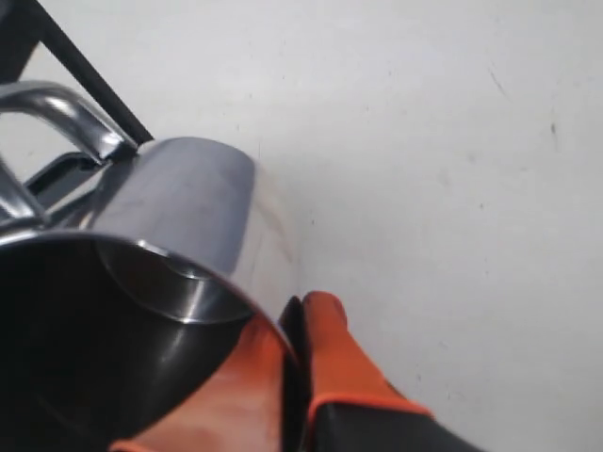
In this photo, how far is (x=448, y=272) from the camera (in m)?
0.302

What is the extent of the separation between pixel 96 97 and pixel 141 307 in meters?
0.177

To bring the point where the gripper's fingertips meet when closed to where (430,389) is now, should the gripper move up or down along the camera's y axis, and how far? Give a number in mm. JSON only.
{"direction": "down", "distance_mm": 74}

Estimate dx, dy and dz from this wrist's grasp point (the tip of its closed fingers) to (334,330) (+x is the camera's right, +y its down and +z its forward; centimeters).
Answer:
(0.7, -0.7, -2.6)

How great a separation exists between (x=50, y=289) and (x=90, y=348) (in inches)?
0.87

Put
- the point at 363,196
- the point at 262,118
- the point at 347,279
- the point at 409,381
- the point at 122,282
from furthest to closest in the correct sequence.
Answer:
the point at 262,118 > the point at 363,196 > the point at 347,279 > the point at 409,381 > the point at 122,282

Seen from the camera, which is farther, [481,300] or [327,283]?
[327,283]

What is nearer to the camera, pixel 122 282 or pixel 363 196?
pixel 122 282

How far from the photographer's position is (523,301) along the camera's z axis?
0.282 m

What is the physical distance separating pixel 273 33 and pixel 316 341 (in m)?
0.425

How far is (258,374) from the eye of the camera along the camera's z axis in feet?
0.258

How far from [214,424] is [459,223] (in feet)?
0.920

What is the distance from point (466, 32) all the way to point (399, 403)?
39.2cm

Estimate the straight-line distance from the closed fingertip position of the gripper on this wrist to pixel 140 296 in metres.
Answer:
0.064

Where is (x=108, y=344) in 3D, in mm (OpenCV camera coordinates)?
(-59, 42, 144)

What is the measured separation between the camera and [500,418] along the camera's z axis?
0.256m

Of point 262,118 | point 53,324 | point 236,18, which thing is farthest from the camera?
point 236,18

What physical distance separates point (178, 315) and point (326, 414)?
0.102m

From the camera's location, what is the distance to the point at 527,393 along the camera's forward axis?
259mm

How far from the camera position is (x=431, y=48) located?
399mm

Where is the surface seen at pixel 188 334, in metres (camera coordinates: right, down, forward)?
(-0.037, 0.042, 0.156)

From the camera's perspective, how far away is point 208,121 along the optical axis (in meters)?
0.430

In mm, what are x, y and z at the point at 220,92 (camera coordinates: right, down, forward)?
(-77, -110, 445)

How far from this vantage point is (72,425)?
0.423 feet

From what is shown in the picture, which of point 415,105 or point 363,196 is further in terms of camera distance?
point 415,105

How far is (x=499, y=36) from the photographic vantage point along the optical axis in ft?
1.263

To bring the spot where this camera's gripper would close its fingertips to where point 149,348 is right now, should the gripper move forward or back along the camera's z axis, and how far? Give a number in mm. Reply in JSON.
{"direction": "forward", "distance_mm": 29}
